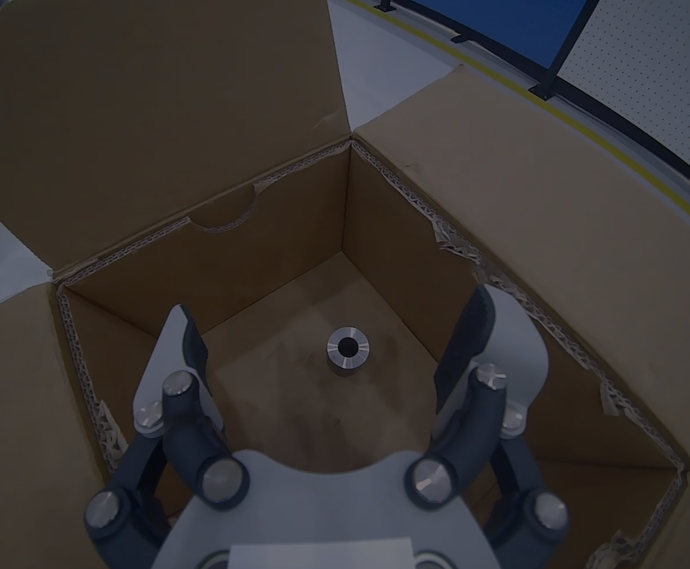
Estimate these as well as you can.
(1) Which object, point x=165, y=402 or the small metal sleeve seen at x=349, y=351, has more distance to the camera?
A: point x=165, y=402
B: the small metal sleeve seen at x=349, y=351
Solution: B
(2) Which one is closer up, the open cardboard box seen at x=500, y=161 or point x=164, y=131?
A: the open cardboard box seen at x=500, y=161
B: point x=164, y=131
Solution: B
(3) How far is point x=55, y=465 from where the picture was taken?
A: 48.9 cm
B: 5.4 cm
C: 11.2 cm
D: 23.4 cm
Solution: C
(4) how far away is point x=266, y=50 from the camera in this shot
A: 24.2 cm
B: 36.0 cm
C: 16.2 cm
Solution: C
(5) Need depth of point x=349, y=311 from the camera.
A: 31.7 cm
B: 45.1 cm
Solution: A
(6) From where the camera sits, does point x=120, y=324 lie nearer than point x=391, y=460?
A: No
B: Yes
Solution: A
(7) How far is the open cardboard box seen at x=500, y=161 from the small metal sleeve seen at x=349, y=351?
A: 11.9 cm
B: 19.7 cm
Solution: B
